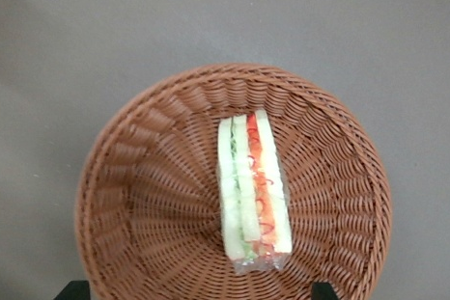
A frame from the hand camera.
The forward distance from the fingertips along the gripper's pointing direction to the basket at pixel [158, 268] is 9 inches.
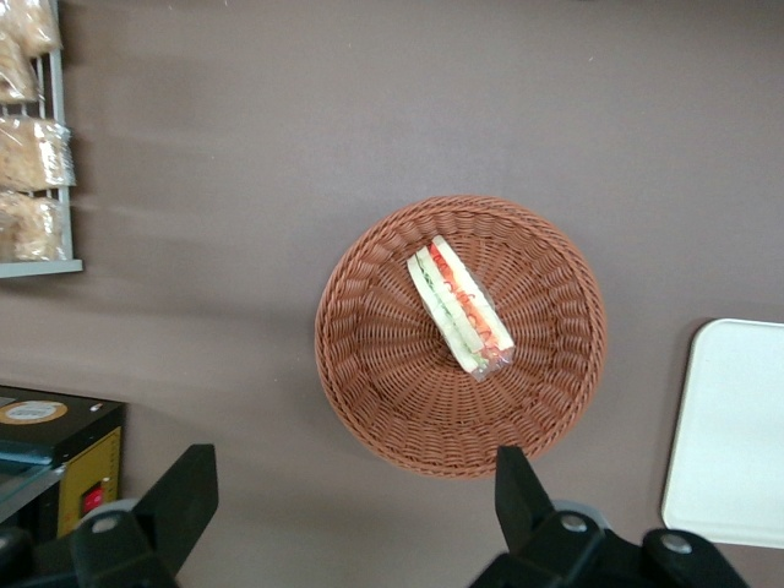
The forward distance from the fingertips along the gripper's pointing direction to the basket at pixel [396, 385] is 14 inches.
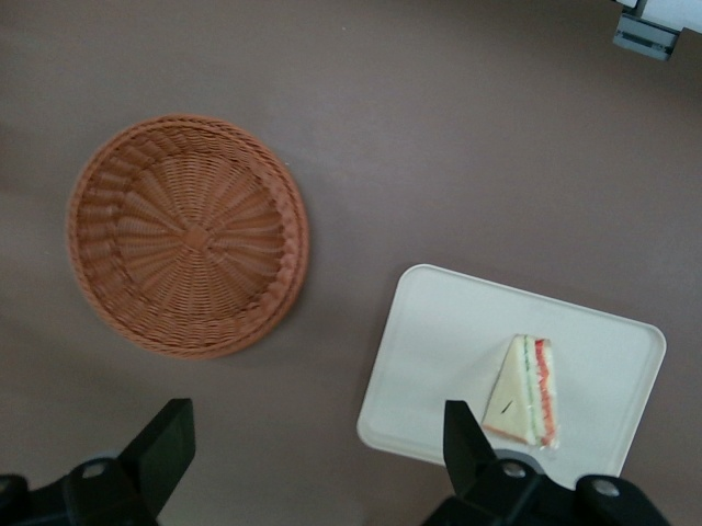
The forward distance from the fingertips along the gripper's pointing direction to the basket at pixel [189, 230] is 16 inches.
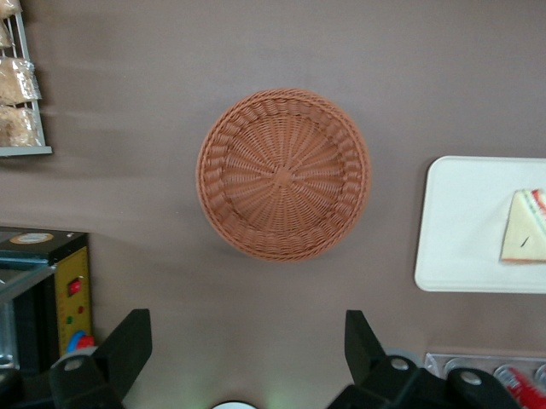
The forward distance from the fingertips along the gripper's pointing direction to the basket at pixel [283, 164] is 18 inches.
